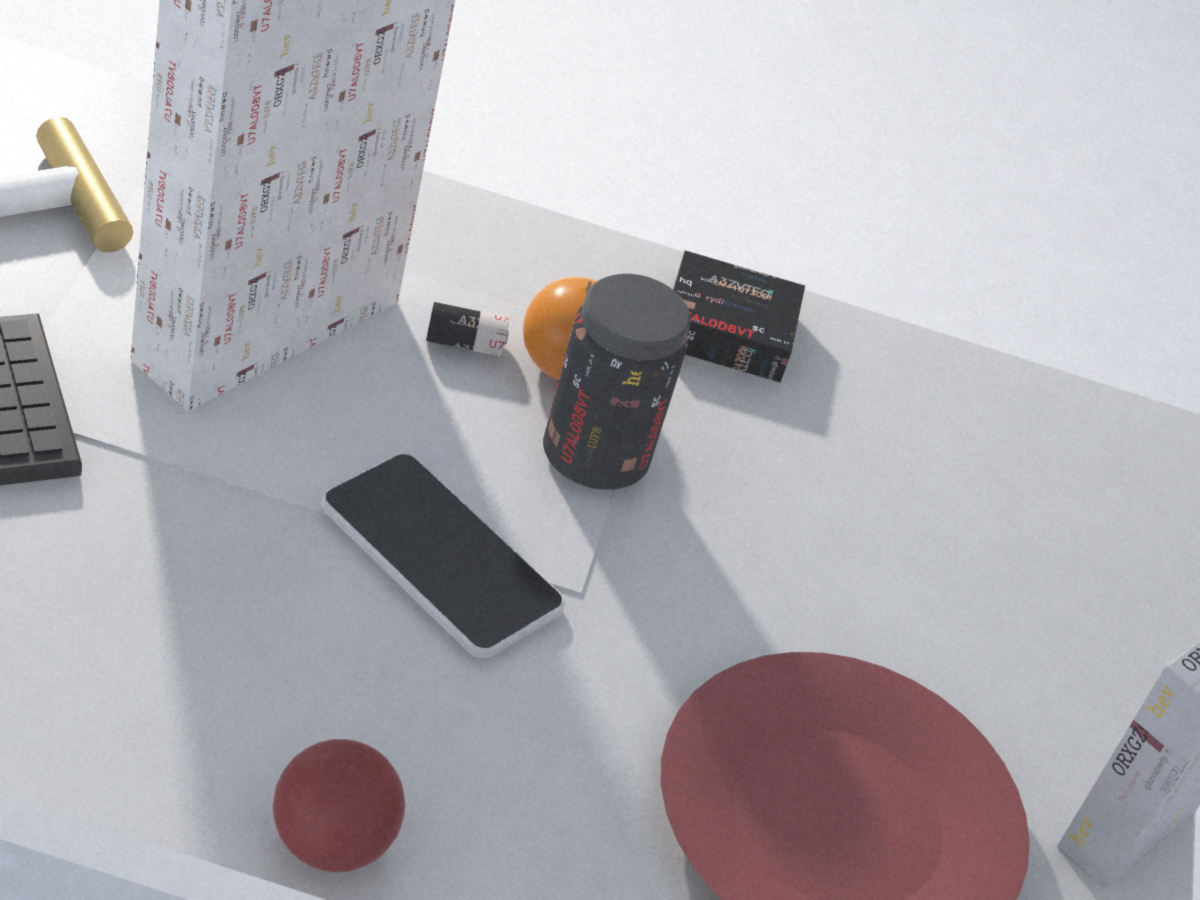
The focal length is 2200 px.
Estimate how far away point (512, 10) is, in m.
2.85
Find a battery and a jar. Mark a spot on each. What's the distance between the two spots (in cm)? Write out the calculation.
Battery: pixel (468, 329), depth ≈ 140.7 cm
Jar: pixel (617, 381), depth ≈ 129.0 cm
Offset across the image ≈ 10.1 cm
Depth offset = 140.7 - 129.0 = 11.7 cm
Total distance = √(offset across the image² + depth offset²) = √(10.1² + 11.7²) = 15.5 cm
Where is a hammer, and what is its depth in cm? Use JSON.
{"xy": [68, 187], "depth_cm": 142.5}
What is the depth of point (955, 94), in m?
2.93
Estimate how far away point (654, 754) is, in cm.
122.6
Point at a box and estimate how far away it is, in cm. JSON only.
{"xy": [739, 315], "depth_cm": 146.5}
